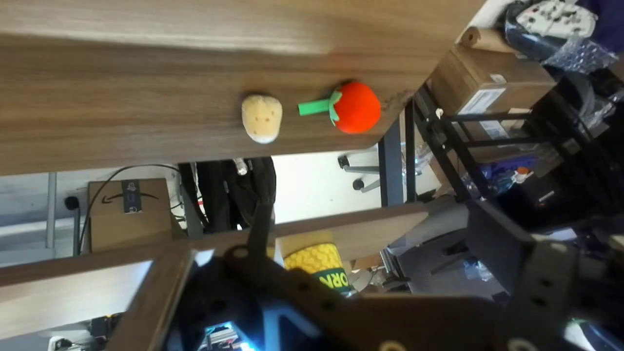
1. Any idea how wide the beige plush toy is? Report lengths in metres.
Around 0.04 metres
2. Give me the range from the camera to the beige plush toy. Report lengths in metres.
Around 0.32 metres
